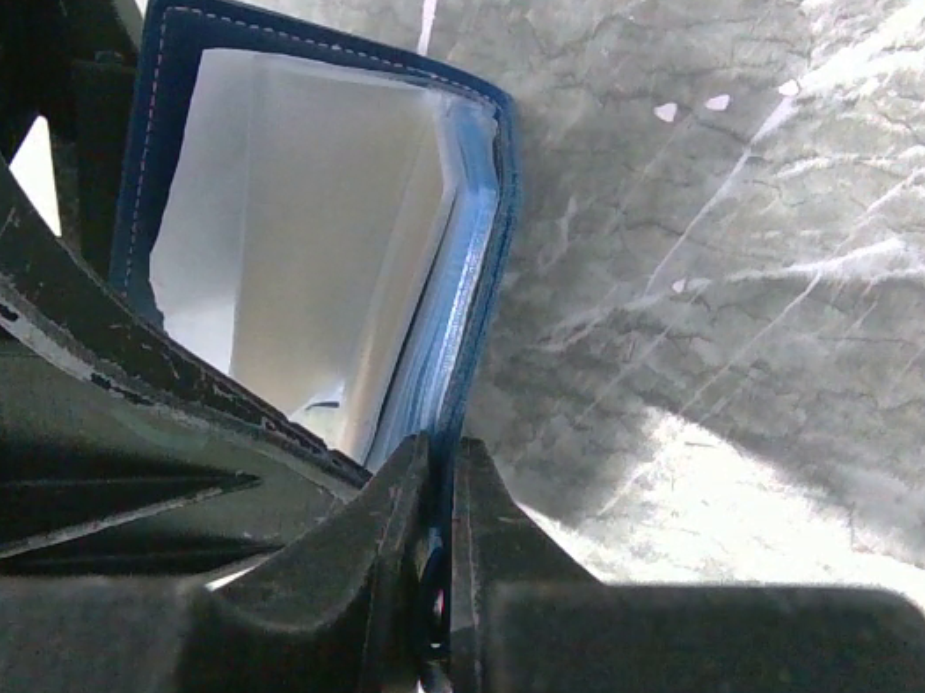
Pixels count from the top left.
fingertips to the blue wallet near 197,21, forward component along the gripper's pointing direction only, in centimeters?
Around 6.3 centimeters.
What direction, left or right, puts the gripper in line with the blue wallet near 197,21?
Left.
